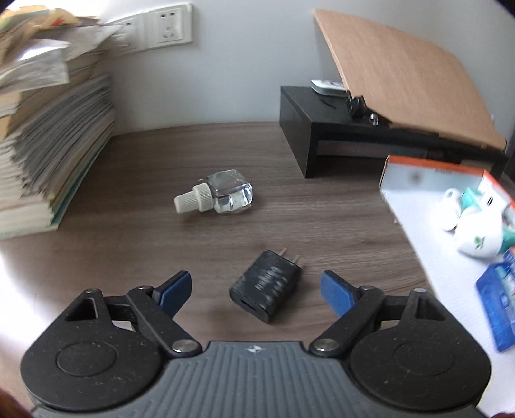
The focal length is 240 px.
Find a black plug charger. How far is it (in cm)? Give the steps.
Location: (267, 289)
Edges: (247, 269), (286, 298)
Apparent size = sqrt((286 - 247)^2 + (298 - 269)^2) = 49 px
Physical size: about 3.4 cm
Depth = focal length * physical size / apparent size = 240 * 3.4 / 49 = 16.7 cm
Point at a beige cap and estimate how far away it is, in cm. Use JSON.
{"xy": [203, 197], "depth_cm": 22.5}
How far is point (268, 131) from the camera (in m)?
0.40
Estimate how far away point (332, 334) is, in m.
0.07
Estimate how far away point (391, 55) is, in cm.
27.7
